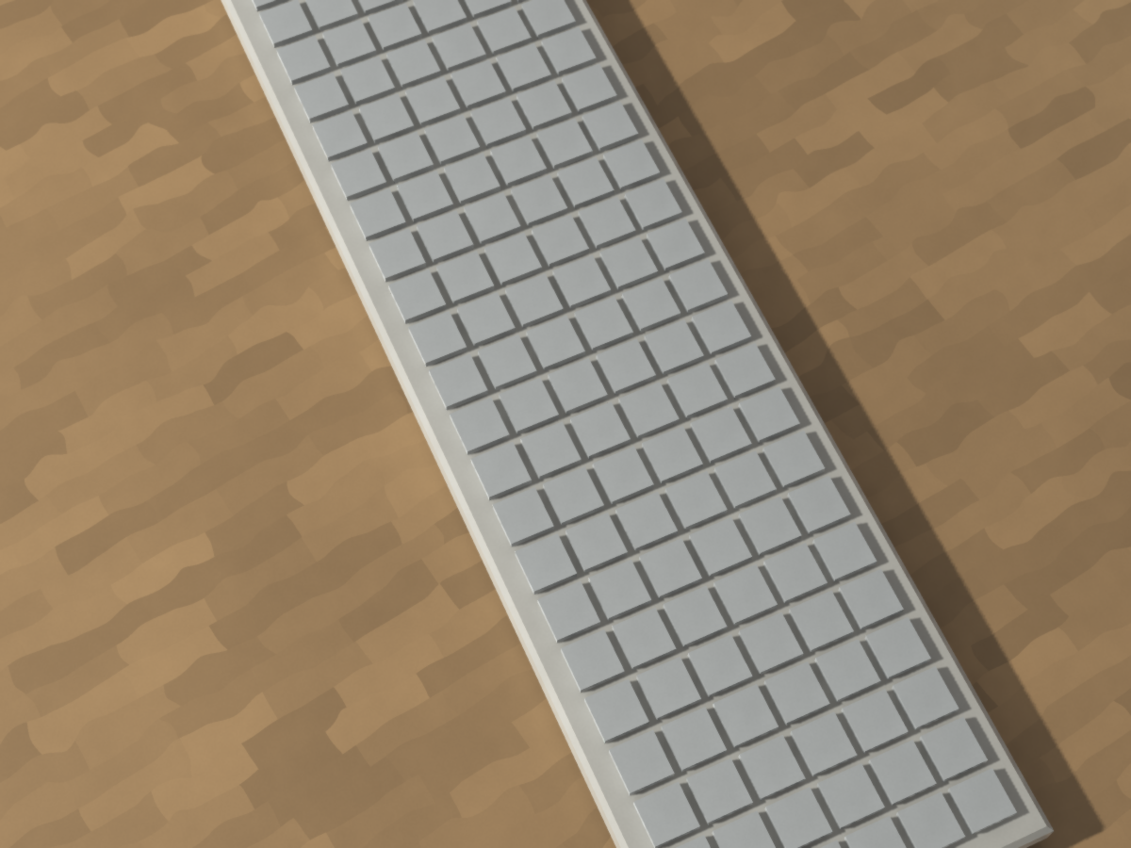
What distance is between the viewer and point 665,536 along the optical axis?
2.206ft

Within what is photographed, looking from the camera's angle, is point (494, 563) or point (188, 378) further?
point (188, 378)

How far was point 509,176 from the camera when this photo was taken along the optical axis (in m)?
0.73

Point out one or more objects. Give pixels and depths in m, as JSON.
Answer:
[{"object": "keyboard", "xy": [629, 437], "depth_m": 0.687}]

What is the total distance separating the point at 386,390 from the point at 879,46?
0.801 ft

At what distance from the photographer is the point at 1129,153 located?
760mm

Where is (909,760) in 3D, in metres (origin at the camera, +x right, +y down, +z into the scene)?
(0.112, 0.110, 0.639)

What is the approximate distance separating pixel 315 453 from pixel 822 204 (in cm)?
21.5

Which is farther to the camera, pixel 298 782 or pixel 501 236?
pixel 501 236

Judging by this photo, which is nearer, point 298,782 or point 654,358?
point 298,782

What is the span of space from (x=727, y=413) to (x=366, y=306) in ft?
0.46

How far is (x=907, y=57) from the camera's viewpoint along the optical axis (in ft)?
2.55

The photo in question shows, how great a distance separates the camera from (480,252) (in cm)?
72.2

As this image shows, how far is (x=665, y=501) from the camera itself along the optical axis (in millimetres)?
680

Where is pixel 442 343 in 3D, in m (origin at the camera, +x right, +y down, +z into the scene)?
(-0.044, -0.029, 0.703)

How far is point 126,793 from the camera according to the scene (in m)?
0.65

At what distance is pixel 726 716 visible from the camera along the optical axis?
64.5cm

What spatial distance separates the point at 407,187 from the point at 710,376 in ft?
0.44
